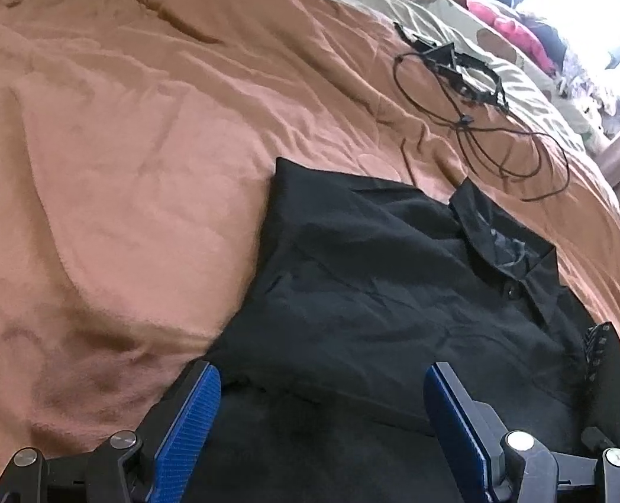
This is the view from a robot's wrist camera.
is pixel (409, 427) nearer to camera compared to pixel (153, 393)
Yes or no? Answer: no
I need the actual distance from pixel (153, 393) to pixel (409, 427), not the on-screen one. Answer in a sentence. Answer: The distance of pixel (153, 393) from pixel (409, 427) is about 14cm.
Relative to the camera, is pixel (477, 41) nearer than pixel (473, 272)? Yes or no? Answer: no
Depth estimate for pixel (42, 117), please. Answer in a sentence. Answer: Looking through the camera, pixel (42, 117) is about 23cm away.
